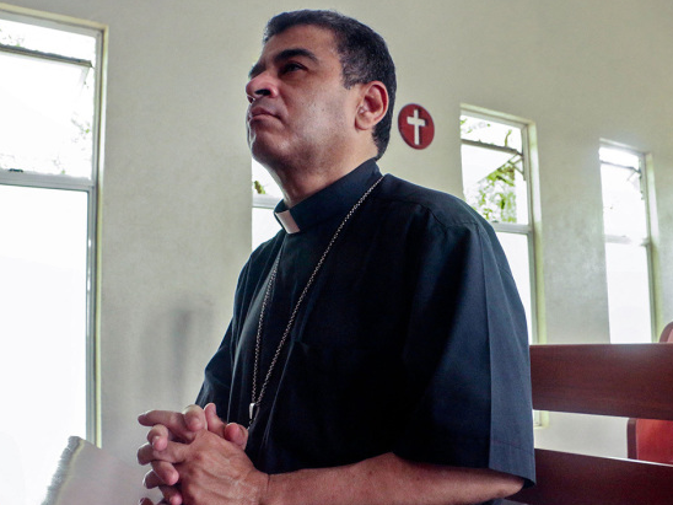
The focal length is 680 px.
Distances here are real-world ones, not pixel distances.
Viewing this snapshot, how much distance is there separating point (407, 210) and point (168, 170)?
2.61m

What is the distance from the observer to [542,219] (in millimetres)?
5308

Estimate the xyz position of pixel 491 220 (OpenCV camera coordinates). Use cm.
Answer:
(117, -24, 517)

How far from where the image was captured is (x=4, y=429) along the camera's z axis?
315 cm

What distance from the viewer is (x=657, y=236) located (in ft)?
20.6

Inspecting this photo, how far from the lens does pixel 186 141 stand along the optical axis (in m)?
3.64

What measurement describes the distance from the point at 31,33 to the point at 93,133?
57cm

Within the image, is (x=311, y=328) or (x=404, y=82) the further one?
(x=404, y=82)

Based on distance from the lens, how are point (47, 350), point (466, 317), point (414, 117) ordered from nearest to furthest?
point (466, 317) → point (47, 350) → point (414, 117)

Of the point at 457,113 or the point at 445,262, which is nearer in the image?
the point at 445,262

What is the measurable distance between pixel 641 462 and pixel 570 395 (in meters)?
0.19

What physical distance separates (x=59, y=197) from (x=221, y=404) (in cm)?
225

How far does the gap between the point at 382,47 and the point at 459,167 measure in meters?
3.38

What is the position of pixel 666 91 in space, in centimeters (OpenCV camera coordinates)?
(314, -153, 655)

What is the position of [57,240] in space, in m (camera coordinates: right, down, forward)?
(-1.40, -0.06, 3.39)

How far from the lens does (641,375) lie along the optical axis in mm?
1264

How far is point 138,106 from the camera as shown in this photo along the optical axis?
3.50m

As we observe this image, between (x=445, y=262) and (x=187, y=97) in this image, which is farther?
(x=187, y=97)

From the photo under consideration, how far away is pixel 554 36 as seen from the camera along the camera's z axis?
566 cm

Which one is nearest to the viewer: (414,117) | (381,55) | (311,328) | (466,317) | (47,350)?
(466,317)

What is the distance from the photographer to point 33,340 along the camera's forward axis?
3291 mm

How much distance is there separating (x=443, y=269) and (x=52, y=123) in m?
2.95

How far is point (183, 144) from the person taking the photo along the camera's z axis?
363cm
